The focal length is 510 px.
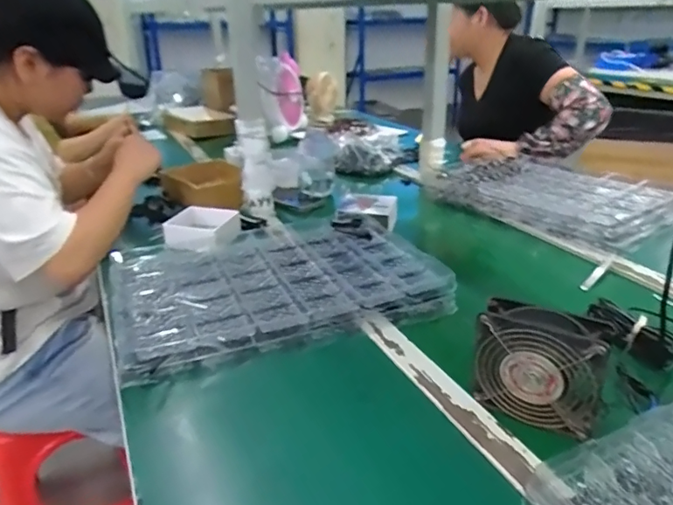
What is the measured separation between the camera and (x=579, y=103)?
1.383m

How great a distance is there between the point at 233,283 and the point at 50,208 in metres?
0.381

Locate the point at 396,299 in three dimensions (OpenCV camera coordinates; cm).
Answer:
(8.1, 6.3, 69.2)

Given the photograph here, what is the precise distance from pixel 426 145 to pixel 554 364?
889mm

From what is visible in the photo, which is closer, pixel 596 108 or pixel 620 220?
pixel 620 220

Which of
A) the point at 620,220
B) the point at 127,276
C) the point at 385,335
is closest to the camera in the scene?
the point at 385,335

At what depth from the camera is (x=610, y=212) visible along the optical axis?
970 mm

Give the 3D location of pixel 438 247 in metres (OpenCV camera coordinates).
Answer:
(0.270, -0.013, 1.351)

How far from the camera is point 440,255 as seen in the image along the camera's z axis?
135.7 centimetres

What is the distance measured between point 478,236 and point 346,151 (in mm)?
491

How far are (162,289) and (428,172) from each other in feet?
2.415

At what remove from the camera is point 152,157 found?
1.073 metres

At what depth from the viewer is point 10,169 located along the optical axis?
0.815 meters

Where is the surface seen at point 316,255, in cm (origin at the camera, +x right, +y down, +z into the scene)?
(-3.3, 0.5, 84.3)

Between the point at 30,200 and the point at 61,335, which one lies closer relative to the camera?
the point at 30,200

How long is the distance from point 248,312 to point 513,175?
804 mm

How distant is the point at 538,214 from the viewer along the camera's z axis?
40.15 inches

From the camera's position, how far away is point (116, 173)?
1035mm

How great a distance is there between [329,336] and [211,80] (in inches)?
89.81

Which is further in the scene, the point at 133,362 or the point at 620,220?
the point at 620,220

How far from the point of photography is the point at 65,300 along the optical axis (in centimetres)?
107.2

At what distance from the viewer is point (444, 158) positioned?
127.0cm

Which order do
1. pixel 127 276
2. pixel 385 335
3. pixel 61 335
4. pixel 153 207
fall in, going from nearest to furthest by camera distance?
pixel 385 335, pixel 127 276, pixel 61 335, pixel 153 207
